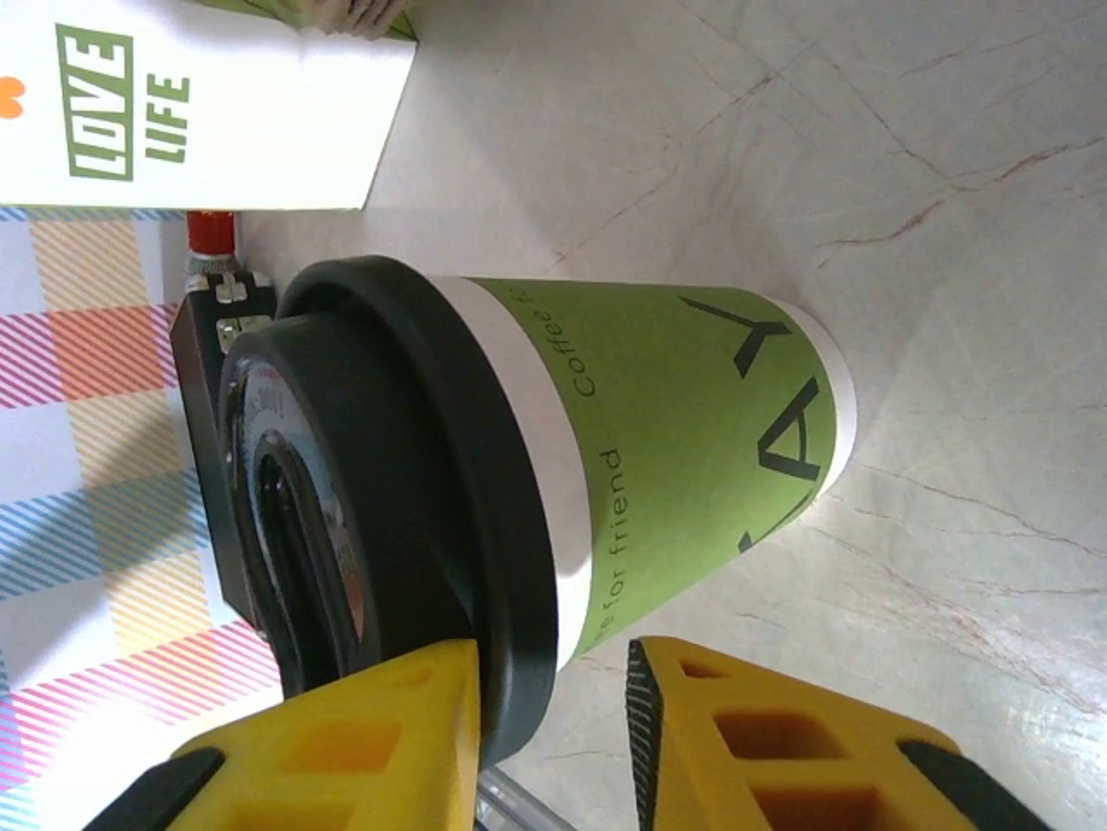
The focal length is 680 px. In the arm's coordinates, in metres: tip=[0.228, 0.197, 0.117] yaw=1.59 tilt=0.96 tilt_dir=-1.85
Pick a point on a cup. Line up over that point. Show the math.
Cup: pixel (692, 433)
Where the gripper would land: (556, 674)
Gap right in the image ≈ -0.008 m (measured in the arm's xy plane; from this camera angle, the point appears right of the landing spot)
Gap up in the image ≈ 0.027 m
Image right, in the arm's axes = (cos(yaw), sin(yaw)) = (cos(1.59), sin(1.59)) = (-0.019, 1.000)
Image up, in the arm's axes = (-sin(yaw), cos(yaw)) = (-1.000, -0.019)
Move = gap right · image right + gap up · image up = -0.008 · (-0.019, 1.000) + 0.027 · (-1.000, -0.019) = (-0.027, -0.009) m
Target = tip + move = (0.228, 0.197) + (-0.027, -0.009) = (0.201, 0.188) m
Length of the move = √((-0.027)² + (-0.009)²) = 0.028 m
Lined up already (within 0.02 m)? 0.028 ≥ 0.02, so no
